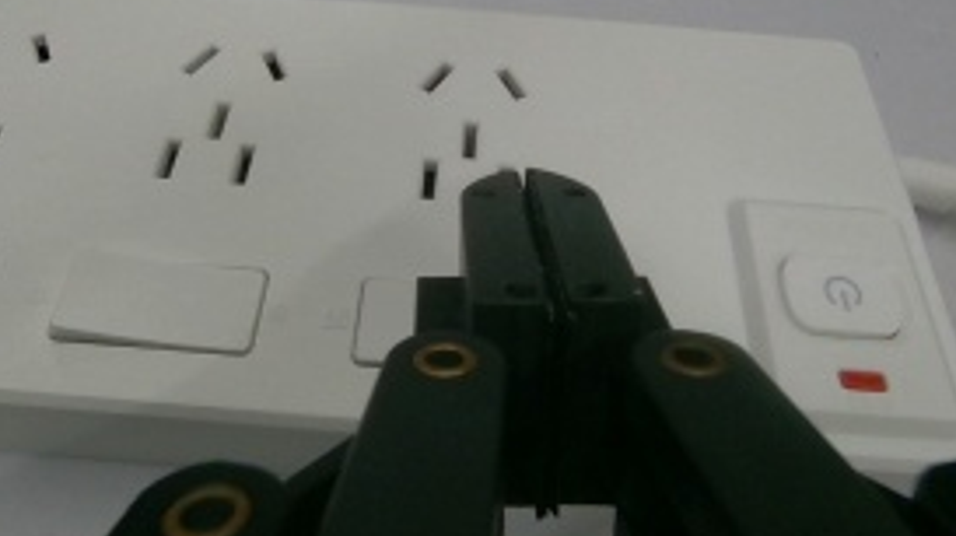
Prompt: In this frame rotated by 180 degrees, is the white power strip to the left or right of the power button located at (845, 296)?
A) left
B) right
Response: B

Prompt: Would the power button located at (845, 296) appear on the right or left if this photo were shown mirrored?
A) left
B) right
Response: A

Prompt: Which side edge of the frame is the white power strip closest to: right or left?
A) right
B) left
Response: B

